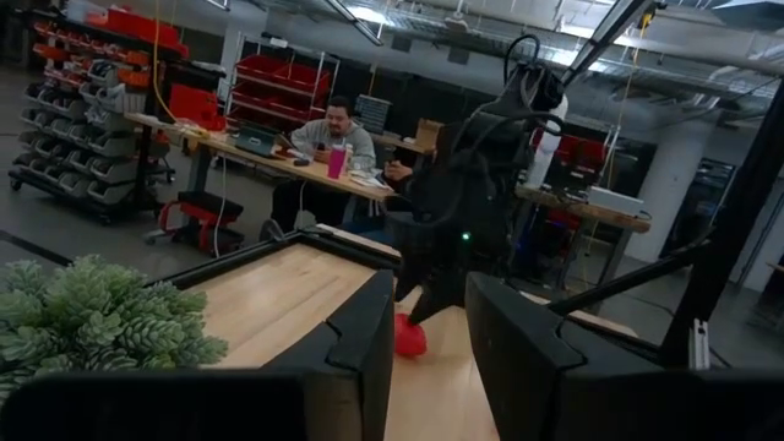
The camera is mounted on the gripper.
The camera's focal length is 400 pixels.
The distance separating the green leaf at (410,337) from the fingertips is 43 centimetres.
